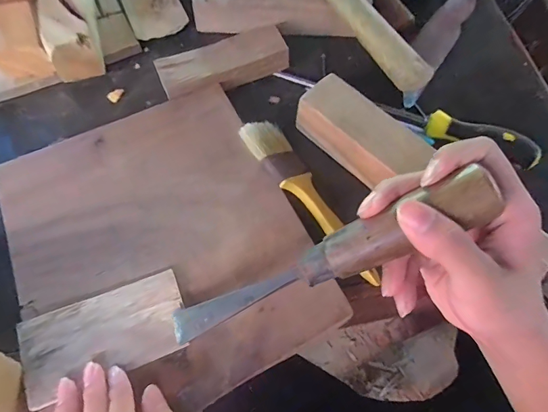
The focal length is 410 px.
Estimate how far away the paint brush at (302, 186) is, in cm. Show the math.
Opposite edges: (251, 122), (375, 286)
True size across the line of sight ≈ 18.3 cm
Size in the image = √((375 - 251)² + (286 - 122)²) = 206 px
Depth = focal length × true size / size in the image = 410 × 18.3 / 206 = 36.4 cm
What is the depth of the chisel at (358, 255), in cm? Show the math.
Opposite edges: (176, 338), (497, 186)
True size across the line of sight ≈ 22.2 cm
Size in the image = √((497 - 176)² + (338 - 186)²) = 355 px
Depth = focal length × true size / size in the image = 410 × 22.2 / 355 = 25.6 cm
